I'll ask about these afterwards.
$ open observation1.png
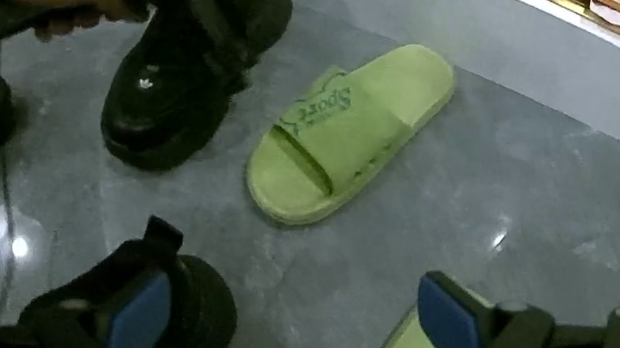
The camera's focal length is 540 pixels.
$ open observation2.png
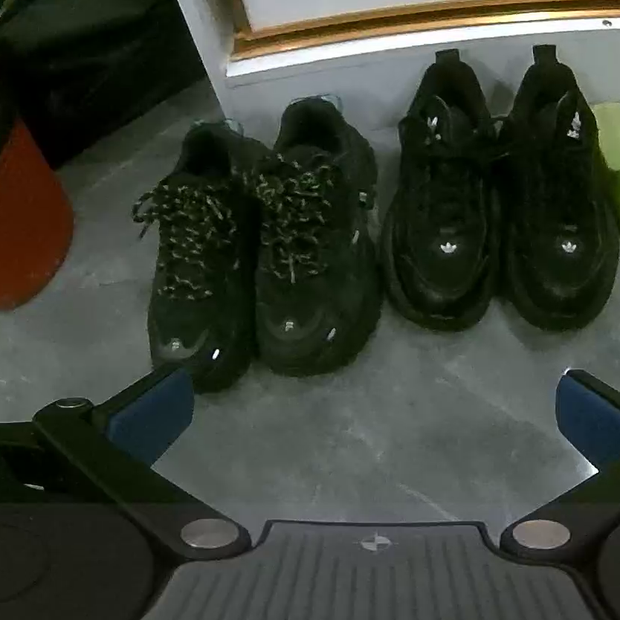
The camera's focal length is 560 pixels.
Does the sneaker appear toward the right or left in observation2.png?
Right

